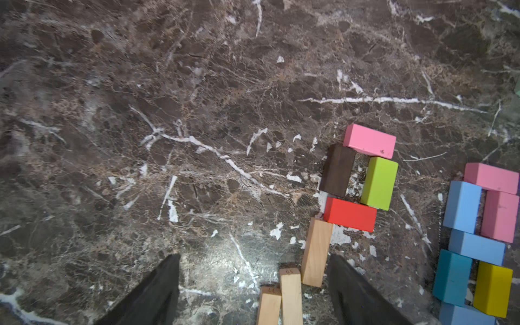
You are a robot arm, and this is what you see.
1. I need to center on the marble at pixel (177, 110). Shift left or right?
Left.
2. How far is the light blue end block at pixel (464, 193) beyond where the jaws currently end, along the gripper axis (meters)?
0.135 m.
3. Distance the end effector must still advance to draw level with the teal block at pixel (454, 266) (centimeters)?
9.0 cm.
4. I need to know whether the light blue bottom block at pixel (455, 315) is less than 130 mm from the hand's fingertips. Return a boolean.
False
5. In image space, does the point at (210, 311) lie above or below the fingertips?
Below.
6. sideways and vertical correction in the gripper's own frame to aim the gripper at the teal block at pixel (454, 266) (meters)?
0.260 m to the right and 0.133 m down.
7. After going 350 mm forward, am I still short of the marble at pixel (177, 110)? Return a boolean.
False
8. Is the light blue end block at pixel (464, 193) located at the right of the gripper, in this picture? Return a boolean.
True
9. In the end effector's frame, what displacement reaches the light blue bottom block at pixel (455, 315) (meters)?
0.260 m to the right, 0.183 m down and 0.063 m forward.
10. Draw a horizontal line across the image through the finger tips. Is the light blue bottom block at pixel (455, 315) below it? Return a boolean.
True.
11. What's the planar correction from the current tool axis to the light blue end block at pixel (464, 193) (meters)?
0.280 m to the right and 0.056 m down.
